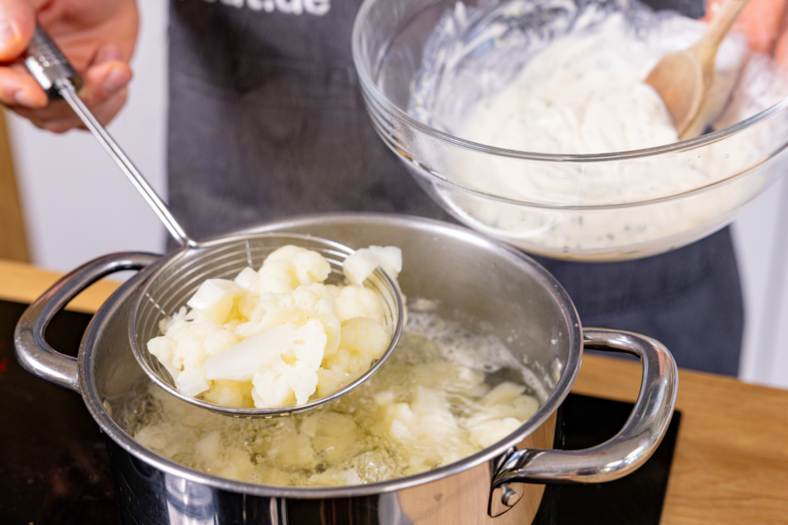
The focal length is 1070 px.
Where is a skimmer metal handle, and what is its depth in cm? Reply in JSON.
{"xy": [66, 89], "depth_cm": 58.8}
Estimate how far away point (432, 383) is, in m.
0.57
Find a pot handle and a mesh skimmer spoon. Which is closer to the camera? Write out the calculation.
Pot handle: at (611, 449), depth ≈ 43.3 cm
Mesh skimmer spoon: at (193, 252), depth ≈ 54.6 cm
Compare the depths: 43.3 < 54.6
Answer: pot handle
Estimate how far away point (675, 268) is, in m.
0.77
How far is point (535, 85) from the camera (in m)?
0.69
